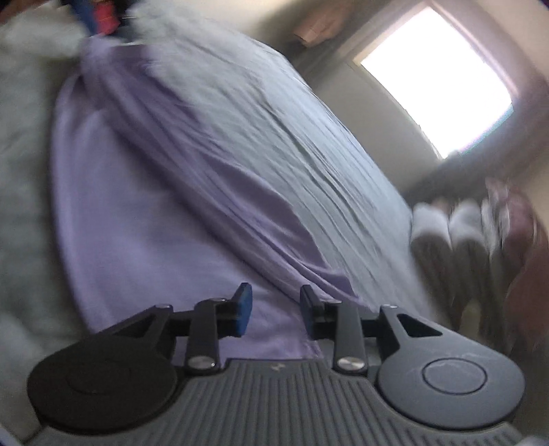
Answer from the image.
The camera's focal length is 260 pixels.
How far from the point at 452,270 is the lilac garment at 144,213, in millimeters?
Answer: 751 millimeters
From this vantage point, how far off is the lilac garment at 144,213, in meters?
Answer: 0.140 meters
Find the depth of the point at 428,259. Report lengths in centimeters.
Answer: 63.4 centimeters
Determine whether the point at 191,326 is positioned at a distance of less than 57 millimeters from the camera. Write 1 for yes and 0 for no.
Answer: 0
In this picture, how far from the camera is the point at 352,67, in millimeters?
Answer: 2041 millimeters
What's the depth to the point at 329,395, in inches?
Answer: 1.7 inches
